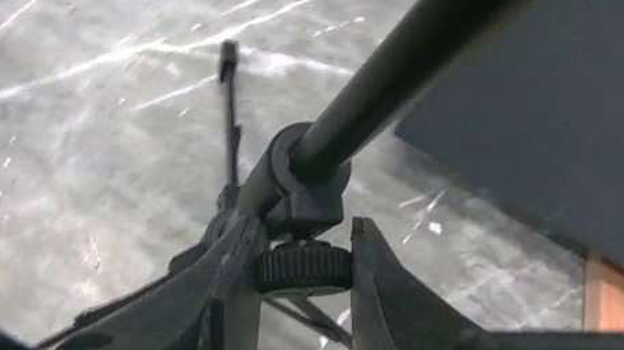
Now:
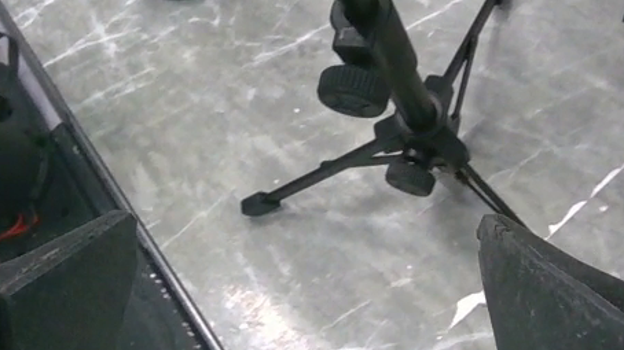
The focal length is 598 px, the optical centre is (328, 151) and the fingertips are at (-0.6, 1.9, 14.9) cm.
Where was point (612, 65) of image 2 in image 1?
[365, 169]
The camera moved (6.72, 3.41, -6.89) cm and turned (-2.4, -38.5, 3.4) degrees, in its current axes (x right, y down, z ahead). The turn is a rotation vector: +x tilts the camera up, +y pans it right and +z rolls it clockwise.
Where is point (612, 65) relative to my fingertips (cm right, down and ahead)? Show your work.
Same point in image 1: (365, 169)
Lens distortion: small
Corrected for the turn = (365, 169) rotated by (2.4, 38.5, -3.4) degrees = (868, 126)
Parallax in x = 868 - 612 = 256 px
Pixels from centre = 868 - 328 = 540 px
Depth = (focal length * move right - pixels from centre * move ahead) / parallax = (598 * 6.72 - 540 * (-6.89)) / 256 = (4018.56 - (-3720.6)) / 256 = 7739.16 / 256 = 30.2 cm
Right of the camera = (x - centre x) * depth / focal length = (612 - 328) * 30.2 / 598 = 14.3 cm
Down from the camera = (y - centre y) * depth / focal length = (65 - 151) * 30.2 / 598 = -4.3 cm
From the fingertips = (right, down, depth) - fingertips = (14.3, -4.3, 30.2) - (-0.6, 1.9, 14.9) = (14.9, -6.2, 15.3) cm
Would closing now pinch that exact spot? no
